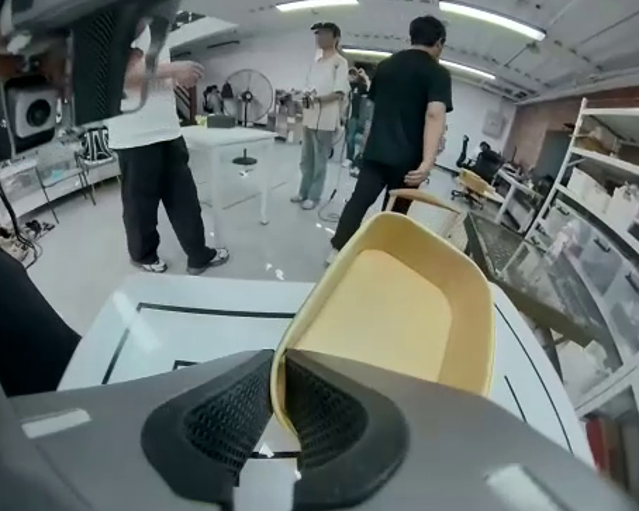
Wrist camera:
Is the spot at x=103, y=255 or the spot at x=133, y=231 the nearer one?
The spot at x=133, y=231
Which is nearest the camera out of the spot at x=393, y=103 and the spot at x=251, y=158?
The spot at x=393, y=103
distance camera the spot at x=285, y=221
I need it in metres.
About 1.929 m
